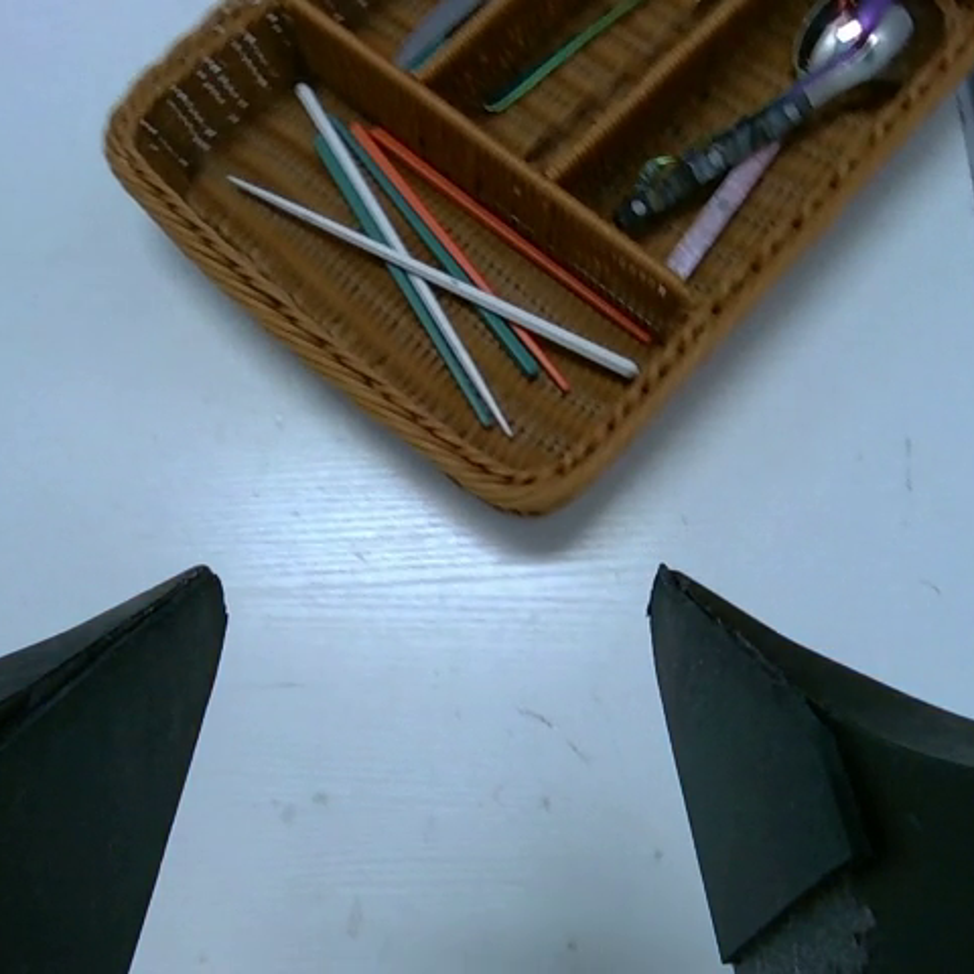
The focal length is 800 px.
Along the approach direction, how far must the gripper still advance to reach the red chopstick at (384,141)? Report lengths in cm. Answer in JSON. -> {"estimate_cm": 33.2}
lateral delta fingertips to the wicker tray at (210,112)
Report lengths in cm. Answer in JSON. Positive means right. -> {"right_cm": -13.0}
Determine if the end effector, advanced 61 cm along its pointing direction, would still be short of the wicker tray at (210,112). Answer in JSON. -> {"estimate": false}
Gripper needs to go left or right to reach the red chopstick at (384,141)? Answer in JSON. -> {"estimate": "left"}
